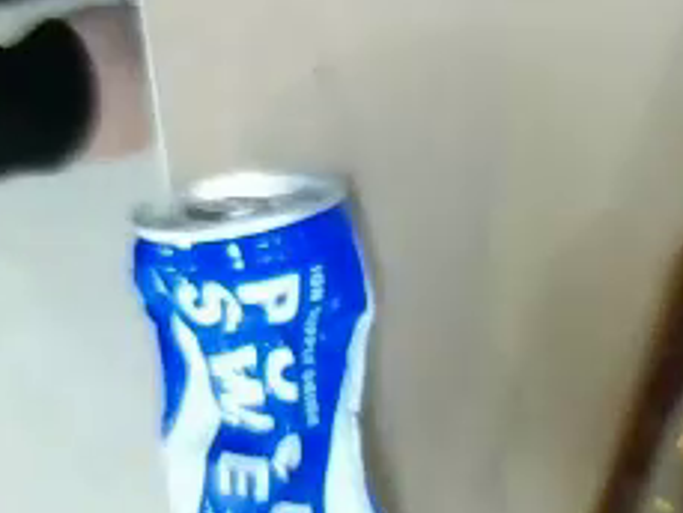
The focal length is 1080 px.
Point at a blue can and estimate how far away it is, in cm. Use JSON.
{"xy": [252, 275], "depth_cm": 23.4}
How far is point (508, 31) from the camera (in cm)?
24.6
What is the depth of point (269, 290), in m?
0.24
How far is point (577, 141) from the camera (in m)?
0.25
